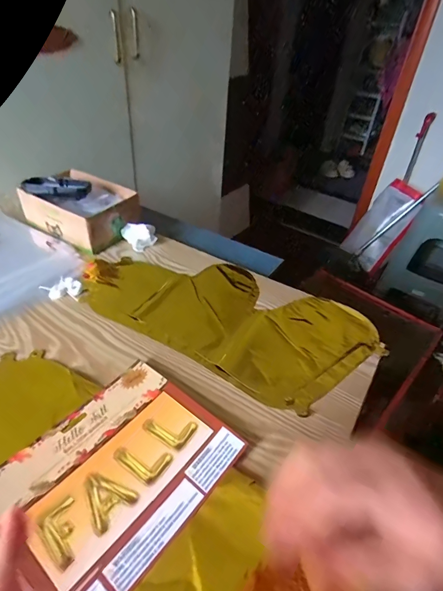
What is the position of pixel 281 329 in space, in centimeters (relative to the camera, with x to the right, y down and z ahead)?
(8.2, 4.7, 48.3)

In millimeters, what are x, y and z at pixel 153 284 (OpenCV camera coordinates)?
(-106, -17, 554)

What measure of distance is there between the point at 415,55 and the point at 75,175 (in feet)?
3.692

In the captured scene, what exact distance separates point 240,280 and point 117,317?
0.201 metres

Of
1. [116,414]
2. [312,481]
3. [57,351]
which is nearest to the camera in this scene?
[312,481]

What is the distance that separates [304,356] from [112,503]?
266 mm

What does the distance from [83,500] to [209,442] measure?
4.74 inches

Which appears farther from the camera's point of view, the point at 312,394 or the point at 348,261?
the point at 348,261

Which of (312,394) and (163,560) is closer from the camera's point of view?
(163,560)

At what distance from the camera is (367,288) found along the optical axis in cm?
202.5

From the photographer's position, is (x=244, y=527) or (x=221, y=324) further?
(x=221, y=324)

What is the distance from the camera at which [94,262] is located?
1.961ft

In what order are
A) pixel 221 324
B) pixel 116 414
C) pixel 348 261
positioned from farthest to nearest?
1. pixel 348 261
2. pixel 221 324
3. pixel 116 414

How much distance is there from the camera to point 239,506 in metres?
0.307

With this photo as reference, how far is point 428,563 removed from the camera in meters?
0.170

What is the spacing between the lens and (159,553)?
0.921 feet

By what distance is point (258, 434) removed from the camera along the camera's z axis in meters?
0.366

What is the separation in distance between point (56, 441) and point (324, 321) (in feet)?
1.169

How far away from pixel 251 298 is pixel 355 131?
197.8cm

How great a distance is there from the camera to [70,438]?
35.0 cm

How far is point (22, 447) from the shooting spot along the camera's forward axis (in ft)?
1.125

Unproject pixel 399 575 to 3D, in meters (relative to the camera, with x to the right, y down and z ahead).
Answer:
(0.085, 0.134, 0.170)

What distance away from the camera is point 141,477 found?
324mm
